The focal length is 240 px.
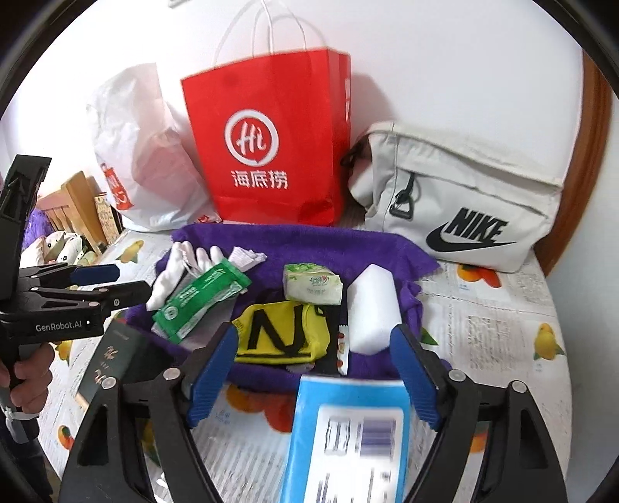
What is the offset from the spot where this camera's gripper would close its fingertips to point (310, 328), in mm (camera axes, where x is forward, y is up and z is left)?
(94, -26, 5)

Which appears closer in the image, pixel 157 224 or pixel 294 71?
pixel 294 71

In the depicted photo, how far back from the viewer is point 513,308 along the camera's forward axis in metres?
0.254

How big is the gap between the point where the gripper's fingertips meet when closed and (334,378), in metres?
0.066

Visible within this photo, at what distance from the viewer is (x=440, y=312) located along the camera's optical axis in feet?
0.877

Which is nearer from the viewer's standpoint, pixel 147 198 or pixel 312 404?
pixel 312 404

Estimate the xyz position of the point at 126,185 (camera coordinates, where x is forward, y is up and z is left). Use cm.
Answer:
(29.1, 12.9, 31.4)

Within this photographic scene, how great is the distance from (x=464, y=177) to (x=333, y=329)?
0.246 m

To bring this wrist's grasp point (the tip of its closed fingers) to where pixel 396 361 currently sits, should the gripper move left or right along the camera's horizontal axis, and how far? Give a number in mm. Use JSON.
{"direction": "right", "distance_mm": 37}

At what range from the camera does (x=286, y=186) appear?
328 mm

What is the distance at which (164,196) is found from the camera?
0.341 metres

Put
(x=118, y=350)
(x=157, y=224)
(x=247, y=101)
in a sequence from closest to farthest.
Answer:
(x=118, y=350)
(x=247, y=101)
(x=157, y=224)

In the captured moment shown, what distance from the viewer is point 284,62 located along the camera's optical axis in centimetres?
20.3

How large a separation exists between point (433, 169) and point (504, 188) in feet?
0.367

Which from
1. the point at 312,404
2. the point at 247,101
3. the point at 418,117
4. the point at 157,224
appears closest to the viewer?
the point at 312,404

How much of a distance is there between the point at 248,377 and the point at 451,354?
8.66 inches

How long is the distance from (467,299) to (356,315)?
175mm

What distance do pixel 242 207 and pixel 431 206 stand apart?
29.4 cm

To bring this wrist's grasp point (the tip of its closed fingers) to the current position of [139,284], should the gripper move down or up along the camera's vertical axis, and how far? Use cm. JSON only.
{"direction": "up", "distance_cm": 2.0}

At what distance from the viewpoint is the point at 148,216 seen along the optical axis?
35.4cm

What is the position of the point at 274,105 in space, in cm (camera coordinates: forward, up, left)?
(24.6, 19.5, 4.9)

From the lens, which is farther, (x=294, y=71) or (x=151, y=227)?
(x=151, y=227)

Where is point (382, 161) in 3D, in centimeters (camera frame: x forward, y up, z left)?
(28.5, 13.3, -8.9)

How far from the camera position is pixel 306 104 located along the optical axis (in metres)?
0.238

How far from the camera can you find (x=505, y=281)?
0.947 ft

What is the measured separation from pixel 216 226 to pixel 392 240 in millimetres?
260

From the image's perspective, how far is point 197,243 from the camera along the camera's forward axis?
348mm
